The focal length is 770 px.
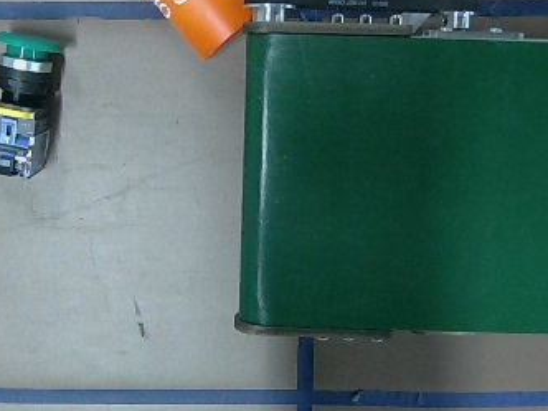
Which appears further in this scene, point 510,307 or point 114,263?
point 114,263

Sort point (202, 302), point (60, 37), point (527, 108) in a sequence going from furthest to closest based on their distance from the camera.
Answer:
point (202, 302), point (60, 37), point (527, 108)

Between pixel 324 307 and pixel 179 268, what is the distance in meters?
0.110

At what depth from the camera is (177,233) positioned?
1.521ft

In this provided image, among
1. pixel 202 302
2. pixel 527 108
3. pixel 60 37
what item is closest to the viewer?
pixel 527 108

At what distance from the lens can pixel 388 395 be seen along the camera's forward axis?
48.8 cm

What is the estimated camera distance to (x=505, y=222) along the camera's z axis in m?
0.396

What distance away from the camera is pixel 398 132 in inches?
15.18

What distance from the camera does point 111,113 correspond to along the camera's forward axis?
450 millimetres

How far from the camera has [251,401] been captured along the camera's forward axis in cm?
48.5

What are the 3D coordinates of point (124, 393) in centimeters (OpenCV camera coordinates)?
(-9.5, 11.9, 48.1)

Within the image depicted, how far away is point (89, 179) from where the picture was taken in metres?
0.456

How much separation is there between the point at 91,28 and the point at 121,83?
0.036 m

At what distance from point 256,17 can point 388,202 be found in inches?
4.48

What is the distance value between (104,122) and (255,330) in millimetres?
155

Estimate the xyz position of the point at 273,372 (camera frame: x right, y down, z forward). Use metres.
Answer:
(-0.001, 0.104, 0.482)

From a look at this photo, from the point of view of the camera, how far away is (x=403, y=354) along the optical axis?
0.483m

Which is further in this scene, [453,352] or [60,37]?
[453,352]

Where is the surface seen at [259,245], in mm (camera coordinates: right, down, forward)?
(-7, 20, 392)

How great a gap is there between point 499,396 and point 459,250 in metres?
0.142

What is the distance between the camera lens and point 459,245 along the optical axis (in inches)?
15.62

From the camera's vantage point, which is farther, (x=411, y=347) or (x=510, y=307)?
(x=411, y=347)

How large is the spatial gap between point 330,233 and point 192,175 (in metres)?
0.107
